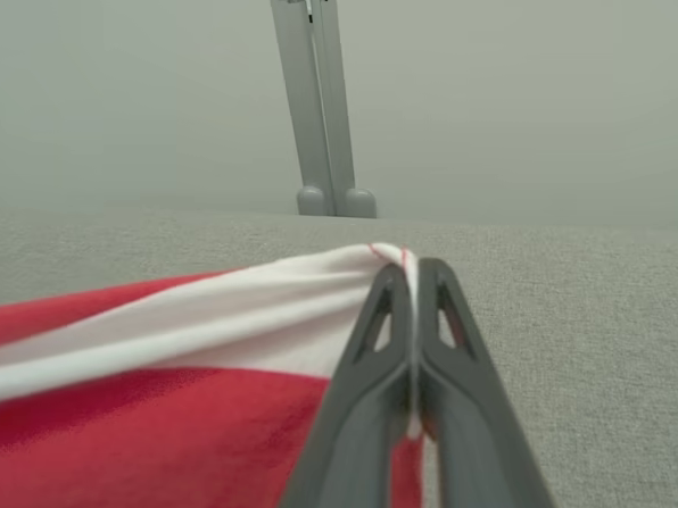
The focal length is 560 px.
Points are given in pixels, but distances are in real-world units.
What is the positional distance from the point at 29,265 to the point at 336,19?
398 mm

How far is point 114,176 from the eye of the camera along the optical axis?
833mm

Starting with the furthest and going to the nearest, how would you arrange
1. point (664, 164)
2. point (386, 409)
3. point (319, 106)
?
point (319, 106), point (664, 164), point (386, 409)

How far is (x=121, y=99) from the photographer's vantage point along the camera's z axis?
0.76 metres

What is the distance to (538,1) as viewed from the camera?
1.753 ft

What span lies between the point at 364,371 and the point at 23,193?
964mm

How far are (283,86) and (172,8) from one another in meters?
0.16

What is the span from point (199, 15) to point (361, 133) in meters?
0.23

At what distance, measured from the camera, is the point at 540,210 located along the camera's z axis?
0.66 m

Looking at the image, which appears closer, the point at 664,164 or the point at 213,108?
the point at 664,164

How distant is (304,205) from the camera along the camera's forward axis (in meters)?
0.76

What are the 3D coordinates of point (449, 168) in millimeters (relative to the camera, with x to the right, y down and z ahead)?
(135, -102, 666)

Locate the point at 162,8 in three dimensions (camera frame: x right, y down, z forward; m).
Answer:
(-0.205, -0.288, 0.668)

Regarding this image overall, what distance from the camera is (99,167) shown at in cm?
83.1

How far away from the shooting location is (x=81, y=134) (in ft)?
2.65

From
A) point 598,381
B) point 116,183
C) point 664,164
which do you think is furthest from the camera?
point 116,183

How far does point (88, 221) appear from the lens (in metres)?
0.44

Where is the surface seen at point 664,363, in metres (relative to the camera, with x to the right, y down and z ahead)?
(0.152, 0.051, 0.249)

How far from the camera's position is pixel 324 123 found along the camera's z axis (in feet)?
2.25

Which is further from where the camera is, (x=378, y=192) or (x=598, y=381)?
(x=378, y=192)

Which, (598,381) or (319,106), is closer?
(598,381)

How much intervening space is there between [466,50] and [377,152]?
0.16m
